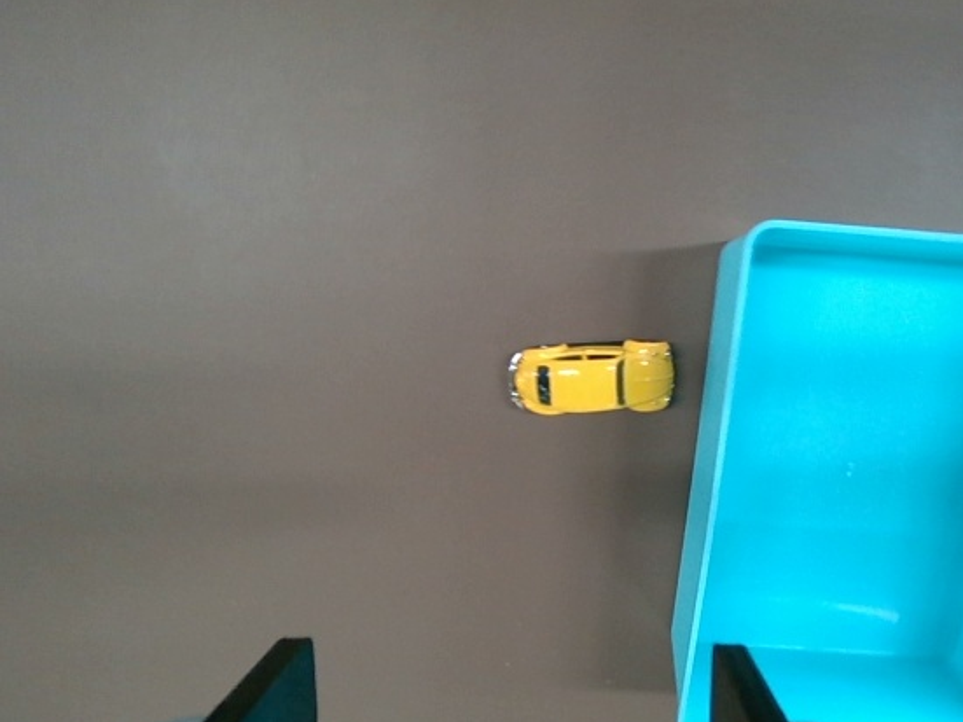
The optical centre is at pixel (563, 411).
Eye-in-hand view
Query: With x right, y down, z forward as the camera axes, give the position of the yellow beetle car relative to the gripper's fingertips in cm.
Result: (3.7, -8.4, 27.9)
